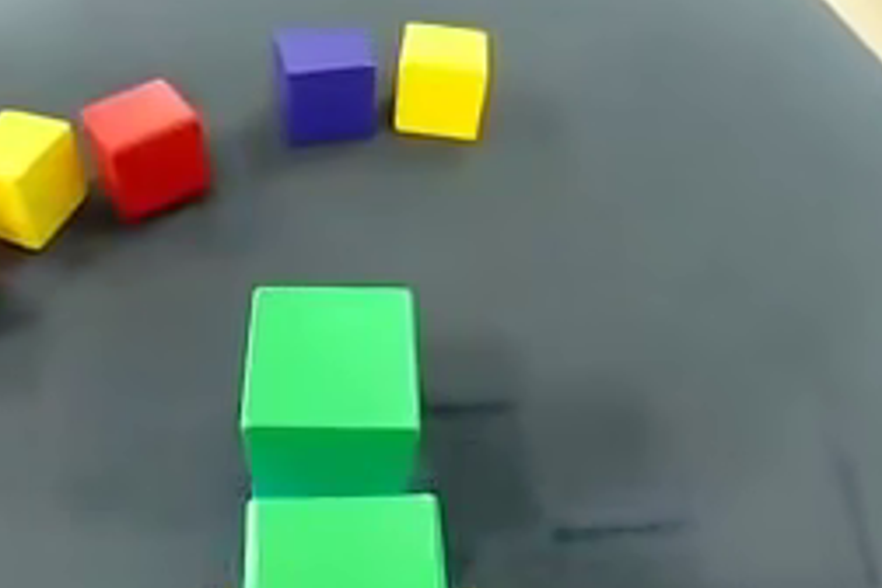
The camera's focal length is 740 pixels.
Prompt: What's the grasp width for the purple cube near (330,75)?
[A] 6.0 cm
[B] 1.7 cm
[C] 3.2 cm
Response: C

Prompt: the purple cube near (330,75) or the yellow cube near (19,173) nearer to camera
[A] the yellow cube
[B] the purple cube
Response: A

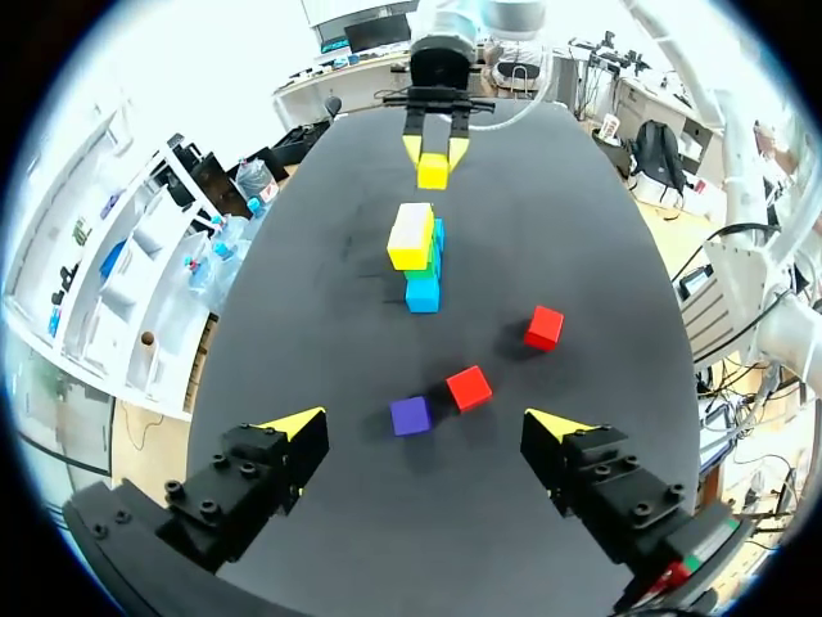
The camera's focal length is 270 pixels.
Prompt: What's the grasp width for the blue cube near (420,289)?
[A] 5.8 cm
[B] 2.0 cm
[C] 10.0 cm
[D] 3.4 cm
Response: D

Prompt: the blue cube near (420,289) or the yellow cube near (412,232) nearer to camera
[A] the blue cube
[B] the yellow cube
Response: B

